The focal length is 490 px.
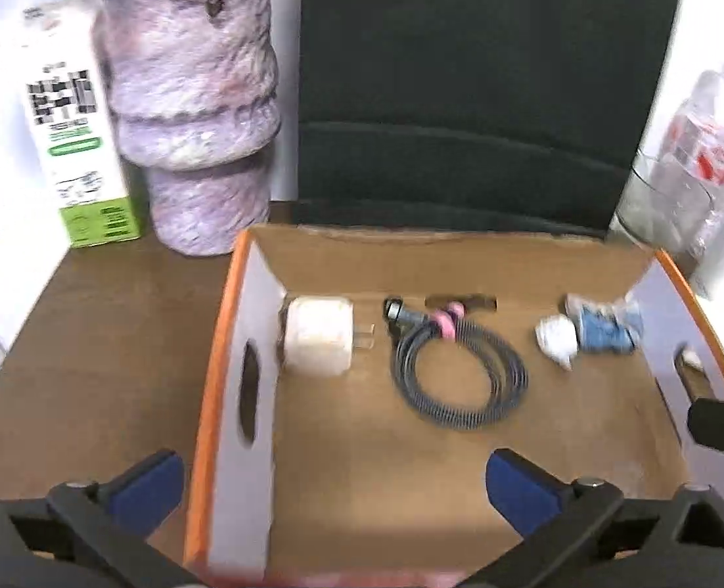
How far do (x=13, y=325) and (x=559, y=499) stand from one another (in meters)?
0.847

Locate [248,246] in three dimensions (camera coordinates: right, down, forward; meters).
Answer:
(-0.075, -0.032, 0.320)

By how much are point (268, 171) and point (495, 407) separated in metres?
0.266

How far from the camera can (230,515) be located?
0.202m

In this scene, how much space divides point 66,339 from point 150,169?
5.98 inches

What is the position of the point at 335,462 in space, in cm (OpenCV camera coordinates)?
(-1.5, 10.0, 28.0)

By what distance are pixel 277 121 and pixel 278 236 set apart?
98 millimetres

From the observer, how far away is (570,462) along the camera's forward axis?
0.939 feet

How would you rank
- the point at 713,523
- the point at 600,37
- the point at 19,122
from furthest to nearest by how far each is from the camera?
the point at 19,122, the point at 600,37, the point at 713,523

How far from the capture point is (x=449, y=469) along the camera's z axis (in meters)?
0.282

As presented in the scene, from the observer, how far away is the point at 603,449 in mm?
294

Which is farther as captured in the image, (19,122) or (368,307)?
(19,122)

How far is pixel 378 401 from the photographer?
0.314 metres

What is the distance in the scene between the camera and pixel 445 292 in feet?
1.244

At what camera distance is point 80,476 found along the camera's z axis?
10.12 inches

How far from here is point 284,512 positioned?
0.256 metres

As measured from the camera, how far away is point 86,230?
0.404 m

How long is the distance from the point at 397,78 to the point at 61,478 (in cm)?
34.3

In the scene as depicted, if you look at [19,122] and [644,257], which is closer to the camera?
[644,257]

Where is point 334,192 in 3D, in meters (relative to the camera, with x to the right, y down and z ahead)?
(-0.020, -0.077, 0.366)

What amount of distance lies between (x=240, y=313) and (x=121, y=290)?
0.164 m

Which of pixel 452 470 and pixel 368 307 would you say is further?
pixel 368 307

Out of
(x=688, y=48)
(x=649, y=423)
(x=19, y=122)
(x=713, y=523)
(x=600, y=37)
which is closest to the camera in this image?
(x=713, y=523)
